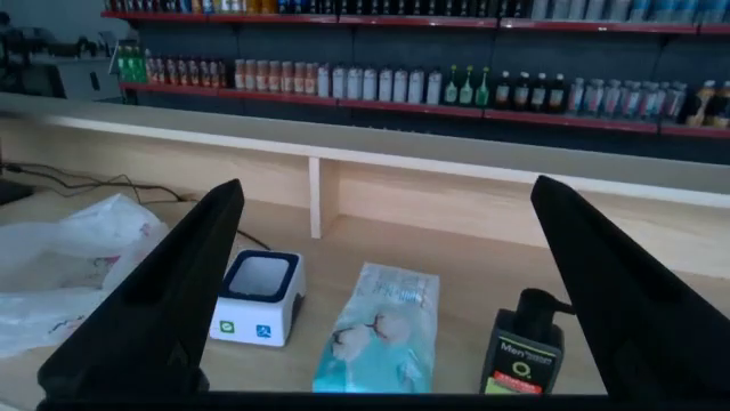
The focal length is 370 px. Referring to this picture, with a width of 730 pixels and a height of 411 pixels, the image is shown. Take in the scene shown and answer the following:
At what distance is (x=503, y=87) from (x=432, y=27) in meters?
0.49

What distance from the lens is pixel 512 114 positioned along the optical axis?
1.74 m

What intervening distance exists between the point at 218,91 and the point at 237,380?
2044mm

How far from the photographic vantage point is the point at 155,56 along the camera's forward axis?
2.15 metres

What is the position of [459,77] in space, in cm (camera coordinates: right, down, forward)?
(51.5, -67.7, 193.1)

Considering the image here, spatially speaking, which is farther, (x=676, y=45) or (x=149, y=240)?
(x=676, y=45)

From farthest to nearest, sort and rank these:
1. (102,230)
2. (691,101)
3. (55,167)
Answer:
(691,101), (55,167), (102,230)

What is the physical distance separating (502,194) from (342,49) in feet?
5.95

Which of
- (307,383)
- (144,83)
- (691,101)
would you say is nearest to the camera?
(307,383)

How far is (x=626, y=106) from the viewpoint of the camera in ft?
5.33

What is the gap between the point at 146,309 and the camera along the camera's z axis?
0.241ft

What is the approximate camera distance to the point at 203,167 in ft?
2.48

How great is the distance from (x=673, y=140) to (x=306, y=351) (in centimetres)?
199.2

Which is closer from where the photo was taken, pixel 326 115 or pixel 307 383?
pixel 307 383

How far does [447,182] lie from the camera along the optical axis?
59.4 cm

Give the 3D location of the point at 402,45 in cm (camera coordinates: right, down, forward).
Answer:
(22.6, -87.7, 200.9)

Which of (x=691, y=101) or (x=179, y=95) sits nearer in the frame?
(x=691, y=101)

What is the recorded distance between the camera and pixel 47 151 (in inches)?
35.67

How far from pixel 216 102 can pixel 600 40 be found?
7.041ft

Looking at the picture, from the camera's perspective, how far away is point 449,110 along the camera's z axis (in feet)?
6.10

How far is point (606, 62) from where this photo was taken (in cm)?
172.4

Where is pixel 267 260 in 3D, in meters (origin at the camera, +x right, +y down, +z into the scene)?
(-0.120, 0.069, 0.481)

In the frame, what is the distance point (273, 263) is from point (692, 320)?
0.45m
